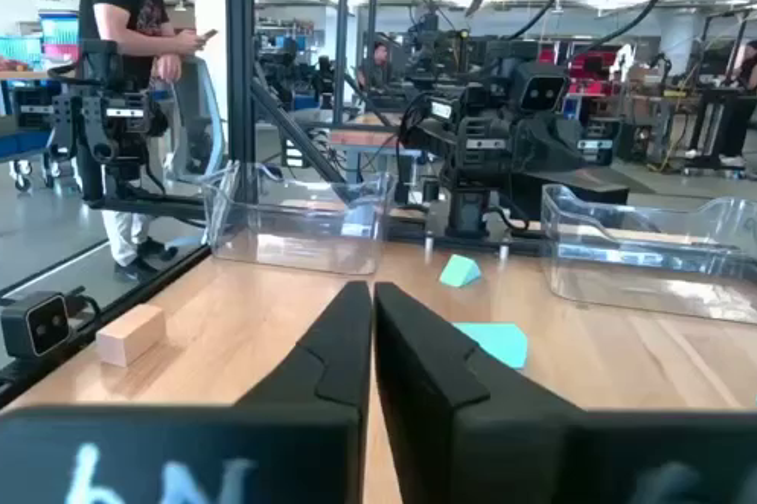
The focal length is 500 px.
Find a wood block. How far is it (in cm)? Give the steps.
Position in the image: (131, 334)
Edge pixels: (99, 358), (163, 314)
Apparent span = √((163 − 99)² + (358 − 314)²) = 78 px
Real span ≈ 6.8 cm
Depth = focal length × real span / apparent span = 500 × 6.8 / 78 = 43.6 cm
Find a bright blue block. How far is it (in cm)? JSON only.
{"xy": [500, 338], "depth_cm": 45.4}
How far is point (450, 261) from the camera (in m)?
0.666
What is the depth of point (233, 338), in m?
0.490
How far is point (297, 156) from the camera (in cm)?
81.4
